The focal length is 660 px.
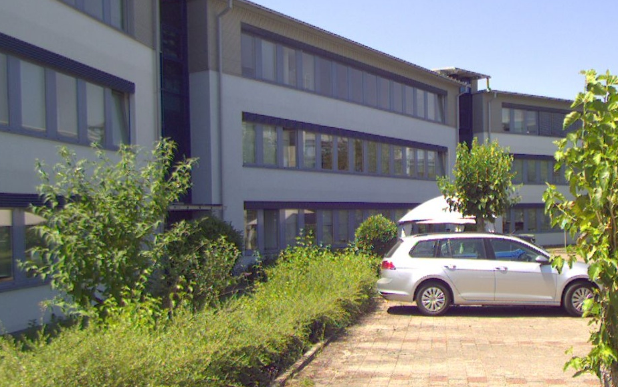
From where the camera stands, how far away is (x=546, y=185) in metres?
3.79

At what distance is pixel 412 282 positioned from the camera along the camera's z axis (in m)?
11.9

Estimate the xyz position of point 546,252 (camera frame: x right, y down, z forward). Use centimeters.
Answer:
(124, 30, 330)

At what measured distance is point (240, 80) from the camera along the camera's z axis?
999 inches

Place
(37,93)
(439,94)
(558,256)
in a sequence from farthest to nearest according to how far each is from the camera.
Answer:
1. (439,94)
2. (37,93)
3. (558,256)

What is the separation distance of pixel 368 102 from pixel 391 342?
24.4 m

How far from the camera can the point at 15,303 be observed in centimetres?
1500

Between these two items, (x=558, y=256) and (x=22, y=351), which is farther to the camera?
(x=22, y=351)

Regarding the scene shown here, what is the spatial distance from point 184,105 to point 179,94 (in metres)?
0.43

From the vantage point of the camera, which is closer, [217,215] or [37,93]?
[37,93]

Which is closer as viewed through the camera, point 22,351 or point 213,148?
point 22,351

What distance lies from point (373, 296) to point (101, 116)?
9.67 meters

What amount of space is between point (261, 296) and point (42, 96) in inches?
357

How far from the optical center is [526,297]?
1132cm

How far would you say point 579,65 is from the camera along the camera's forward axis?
11.6 ft

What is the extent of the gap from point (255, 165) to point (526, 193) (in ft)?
73.4

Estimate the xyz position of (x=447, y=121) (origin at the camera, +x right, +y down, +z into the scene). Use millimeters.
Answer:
(8359, -4154, 39089)

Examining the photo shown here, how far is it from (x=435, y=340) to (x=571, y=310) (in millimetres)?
5343

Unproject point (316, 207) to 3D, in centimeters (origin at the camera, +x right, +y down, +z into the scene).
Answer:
(38, 59, 2905)

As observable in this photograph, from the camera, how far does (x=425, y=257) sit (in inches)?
461

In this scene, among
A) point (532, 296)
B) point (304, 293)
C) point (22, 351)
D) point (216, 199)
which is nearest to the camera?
point (304, 293)

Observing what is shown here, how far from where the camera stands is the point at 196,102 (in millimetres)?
24273

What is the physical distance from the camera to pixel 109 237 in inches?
328
